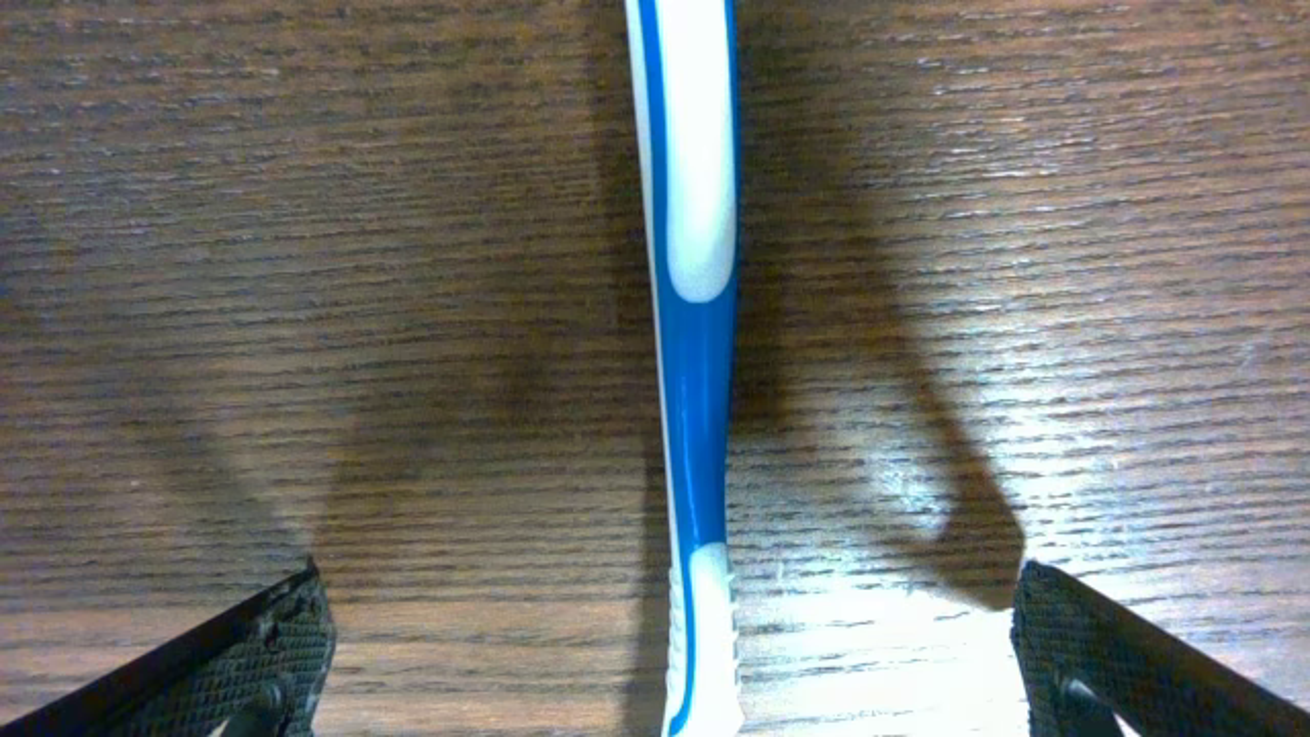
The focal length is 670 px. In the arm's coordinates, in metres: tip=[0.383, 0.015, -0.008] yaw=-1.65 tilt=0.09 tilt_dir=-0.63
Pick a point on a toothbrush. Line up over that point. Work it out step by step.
Toothbrush: pixel (692, 369)
Going straight down, the gripper lands at: (646, 593)
Error right in the image ≈ 0.005 m
Error up in the image ≈ 0.040 m
Image right, in the arm's axes = (cos(yaw), sin(yaw)) = (cos(-1.65), sin(-1.65)) = (-0.079, -0.997)
Image up, in the arm's axes = (-sin(yaw), cos(yaw)) = (0.997, -0.079)
Move = error right * image right + error up * image up = 0.005 * (-0.079, -0.997) + 0.040 * (0.997, -0.079) = (0.039, -0.008) m
Target = tip + move = (0.383, 0.015) + (0.039, -0.008) = (0.422, 0.007) m
Distance to move = sqrt(0.039^2 + (-0.008)^2) = 0.040 m
Already lined up (within 0.02 m)? 0.040 >= 0.02, so no
